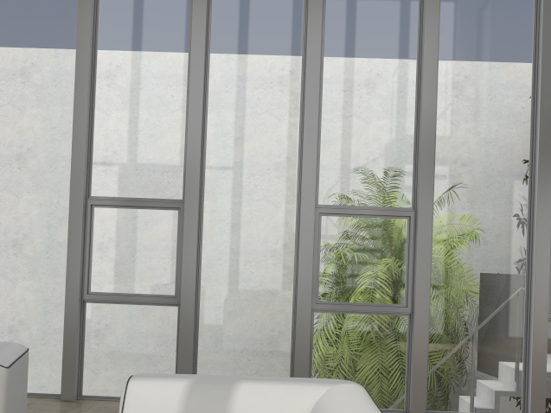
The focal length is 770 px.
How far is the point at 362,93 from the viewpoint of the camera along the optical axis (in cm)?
620

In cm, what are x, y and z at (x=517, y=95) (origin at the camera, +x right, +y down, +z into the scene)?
(192, -88, 621)

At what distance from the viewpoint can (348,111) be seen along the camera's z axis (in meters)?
6.19

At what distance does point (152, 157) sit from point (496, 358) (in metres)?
3.16

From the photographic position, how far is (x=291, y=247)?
6115 mm

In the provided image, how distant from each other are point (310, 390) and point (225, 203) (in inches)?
133

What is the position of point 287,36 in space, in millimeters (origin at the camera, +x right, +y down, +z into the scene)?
(95, -1361, 6231)

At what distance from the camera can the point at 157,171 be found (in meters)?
6.16

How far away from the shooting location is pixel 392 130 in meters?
6.18

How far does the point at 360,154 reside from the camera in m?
6.17

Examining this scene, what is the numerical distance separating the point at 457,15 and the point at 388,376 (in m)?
2.93

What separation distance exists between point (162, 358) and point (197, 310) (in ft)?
1.58

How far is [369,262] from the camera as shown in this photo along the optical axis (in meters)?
6.11

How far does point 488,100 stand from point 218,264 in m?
2.51

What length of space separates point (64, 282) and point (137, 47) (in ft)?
6.52

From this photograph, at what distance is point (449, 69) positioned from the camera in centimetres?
622

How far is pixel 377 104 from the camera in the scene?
20.3 ft

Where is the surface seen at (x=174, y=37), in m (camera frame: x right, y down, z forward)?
(-0.82, -1.36, 6.23)
